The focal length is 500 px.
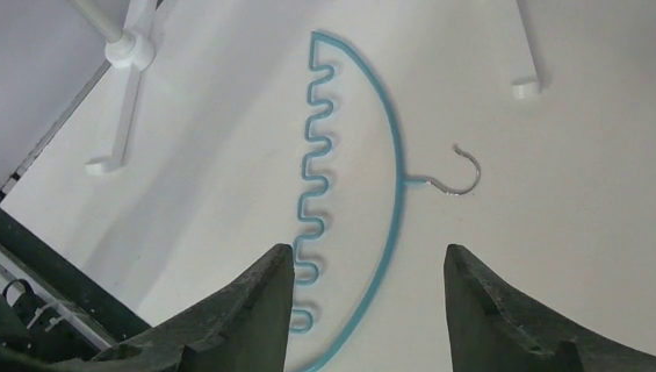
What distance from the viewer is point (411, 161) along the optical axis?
535 mm

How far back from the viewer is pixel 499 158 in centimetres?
50.6

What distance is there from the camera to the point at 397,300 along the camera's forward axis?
482 millimetres

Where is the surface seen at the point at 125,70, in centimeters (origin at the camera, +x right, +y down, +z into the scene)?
(-26.2, -15.1, 68.1)

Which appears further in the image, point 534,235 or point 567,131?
point 567,131

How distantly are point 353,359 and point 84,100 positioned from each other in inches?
20.11

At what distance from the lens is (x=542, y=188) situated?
1.575 feet

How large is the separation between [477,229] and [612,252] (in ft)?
0.410

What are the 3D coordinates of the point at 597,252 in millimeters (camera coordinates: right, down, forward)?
(251, 62, 442)

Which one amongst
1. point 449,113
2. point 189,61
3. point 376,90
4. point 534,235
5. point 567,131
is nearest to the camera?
point 534,235

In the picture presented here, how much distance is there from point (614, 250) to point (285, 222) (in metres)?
0.331

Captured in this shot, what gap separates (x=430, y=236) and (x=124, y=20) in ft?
1.731

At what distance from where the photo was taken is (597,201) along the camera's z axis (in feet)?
1.509

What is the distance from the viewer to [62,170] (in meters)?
0.677

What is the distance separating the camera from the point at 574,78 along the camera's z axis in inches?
20.30

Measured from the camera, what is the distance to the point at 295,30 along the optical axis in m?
0.654

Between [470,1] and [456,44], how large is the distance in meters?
0.064

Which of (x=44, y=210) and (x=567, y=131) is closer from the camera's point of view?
(x=567, y=131)

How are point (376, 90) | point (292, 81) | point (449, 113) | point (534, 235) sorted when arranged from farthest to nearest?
point (292, 81), point (376, 90), point (449, 113), point (534, 235)

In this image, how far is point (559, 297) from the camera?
43.8 cm

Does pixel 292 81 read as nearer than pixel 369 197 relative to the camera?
No

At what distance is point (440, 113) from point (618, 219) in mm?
211

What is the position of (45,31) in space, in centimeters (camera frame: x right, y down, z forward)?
(-38.2, -20.9, 71.8)
